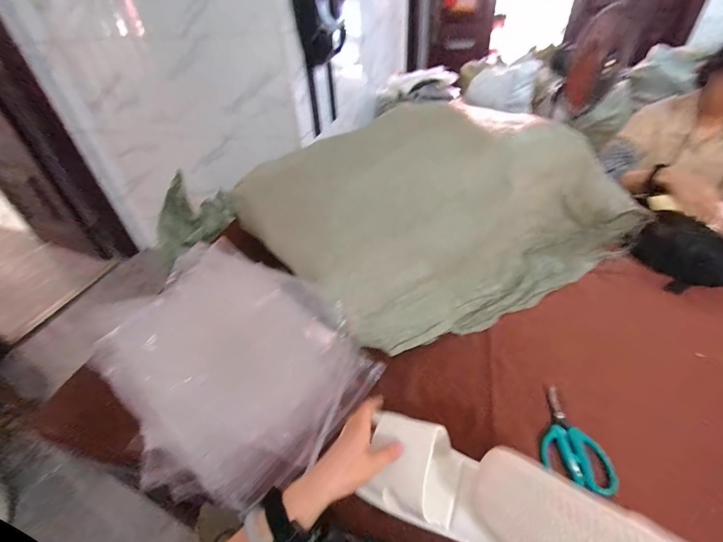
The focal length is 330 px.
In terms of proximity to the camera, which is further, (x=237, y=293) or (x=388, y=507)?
(x=237, y=293)

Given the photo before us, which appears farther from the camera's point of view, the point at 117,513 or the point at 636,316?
the point at 117,513

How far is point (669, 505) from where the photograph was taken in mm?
438

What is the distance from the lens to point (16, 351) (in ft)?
5.769

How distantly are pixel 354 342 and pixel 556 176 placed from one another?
550 mm

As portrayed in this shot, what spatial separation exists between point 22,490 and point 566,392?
180.3 cm

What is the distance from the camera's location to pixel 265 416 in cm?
50.2

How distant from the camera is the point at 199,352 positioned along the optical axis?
56.9 centimetres

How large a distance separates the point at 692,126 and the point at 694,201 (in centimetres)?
34.7

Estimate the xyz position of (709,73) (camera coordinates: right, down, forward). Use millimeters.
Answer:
(954, -542, 914)

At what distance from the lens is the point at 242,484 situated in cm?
44.8

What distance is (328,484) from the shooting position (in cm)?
37.3

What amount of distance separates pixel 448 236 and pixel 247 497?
56.8 centimetres

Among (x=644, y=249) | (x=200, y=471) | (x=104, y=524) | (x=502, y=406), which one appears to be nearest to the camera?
(x=200, y=471)

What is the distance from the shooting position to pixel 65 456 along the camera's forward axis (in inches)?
50.13

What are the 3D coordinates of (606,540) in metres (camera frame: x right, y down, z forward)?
(0.203, 0.223, 0.276)

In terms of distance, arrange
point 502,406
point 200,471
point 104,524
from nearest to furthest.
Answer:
point 200,471, point 502,406, point 104,524

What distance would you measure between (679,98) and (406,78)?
1.859 metres

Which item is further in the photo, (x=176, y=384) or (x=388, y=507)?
(x=176, y=384)

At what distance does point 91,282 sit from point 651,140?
2925mm

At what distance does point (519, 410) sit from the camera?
0.524m

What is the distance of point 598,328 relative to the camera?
63.2cm

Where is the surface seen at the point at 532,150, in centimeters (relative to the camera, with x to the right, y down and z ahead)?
(36.5, -25.7, 71.2)
